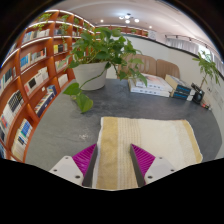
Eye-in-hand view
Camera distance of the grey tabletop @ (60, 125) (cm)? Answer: 23.9
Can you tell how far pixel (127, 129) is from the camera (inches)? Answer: 8.9
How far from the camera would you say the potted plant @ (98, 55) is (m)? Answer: 0.232
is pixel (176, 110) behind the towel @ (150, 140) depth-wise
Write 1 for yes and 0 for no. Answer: 1
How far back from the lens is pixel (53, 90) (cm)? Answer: 146.5
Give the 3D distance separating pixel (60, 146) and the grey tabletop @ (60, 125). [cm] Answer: 7.5
